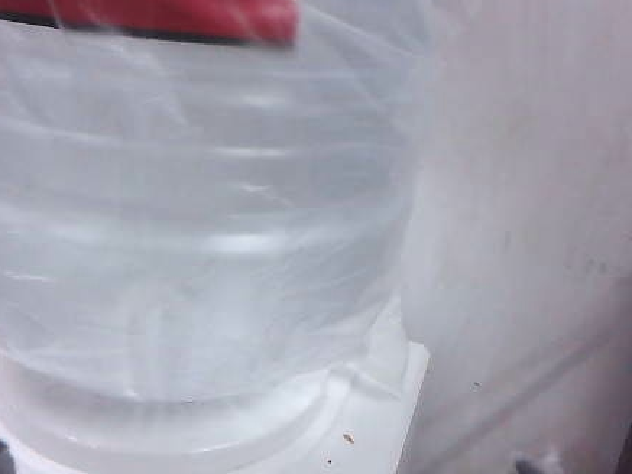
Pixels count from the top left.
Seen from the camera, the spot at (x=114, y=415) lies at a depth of 32.9 cm.
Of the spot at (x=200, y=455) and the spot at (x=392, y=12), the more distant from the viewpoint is the spot at (x=200, y=455).
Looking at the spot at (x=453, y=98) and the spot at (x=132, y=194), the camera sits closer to the spot at (x=132, y=194).
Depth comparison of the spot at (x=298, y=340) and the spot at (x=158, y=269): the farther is the spot at (x=298, y=340).
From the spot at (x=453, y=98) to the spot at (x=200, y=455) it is 26.7 cm.
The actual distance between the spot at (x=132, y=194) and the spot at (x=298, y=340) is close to 10.4 cm.
